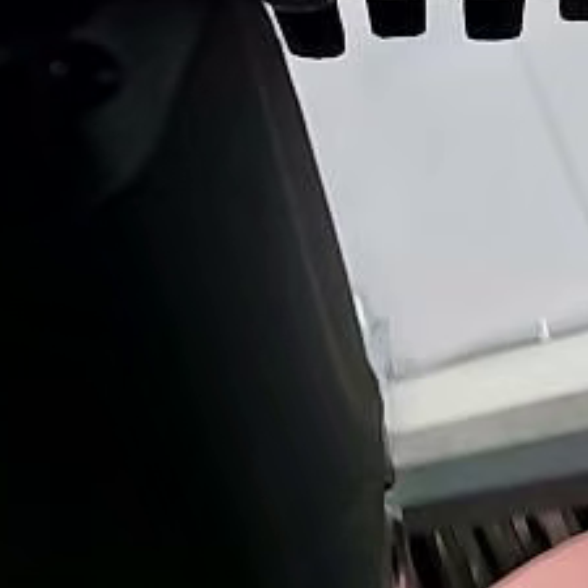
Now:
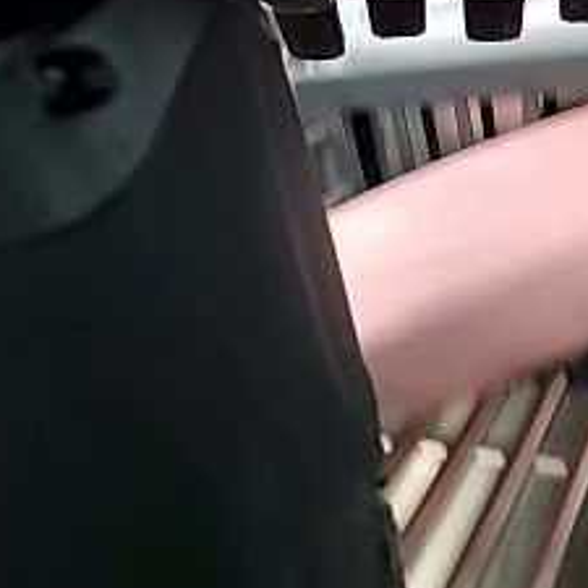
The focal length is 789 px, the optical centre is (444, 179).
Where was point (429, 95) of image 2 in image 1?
[477, 515]
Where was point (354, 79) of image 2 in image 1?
[403, 506]
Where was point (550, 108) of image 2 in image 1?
out of view
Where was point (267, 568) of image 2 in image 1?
on the gripper
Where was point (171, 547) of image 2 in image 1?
on the gripper
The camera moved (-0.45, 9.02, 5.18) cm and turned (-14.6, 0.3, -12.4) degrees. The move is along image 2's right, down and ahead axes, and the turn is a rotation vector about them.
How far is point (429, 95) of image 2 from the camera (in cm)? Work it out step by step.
Match in image 1: (477, 515)
Lens distortion: small
Without the rotation = (477, 515) rotated by (14.6, -0.3, 12.4) degrees = (424, 297)
Parallax in y = 297 - 95 = 202 px
Pixels from centre = 297 - 179 = 118 px
Depth = (focal length × move down - pixels from centre × move ahead) / parallax = (789 × 9.02 - 118 × 5.18) / 202 = (7116.78 - 611.24) / 202 = 6505.54 / 202 = 32.2 cm
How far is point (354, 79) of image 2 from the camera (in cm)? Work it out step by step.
Match in image 1: (403, 506)
Lens distortion: small
Without the rotation = (403, 506) rotated by (14.6, -0.3, 12.4) degrees = (358, 275)
Parallax in y = 275 - 79 = 196 px
Pixels from centre = 275 - 179 = 96 px
Depth = (focal length × move down - pixels from centre × move ahead) / parallax = (789 × 9.02 - 96 × 5.18) / 196 = (7116.78 - 497.28) / 196 = 6619.5 / 196 = 33.8 cm
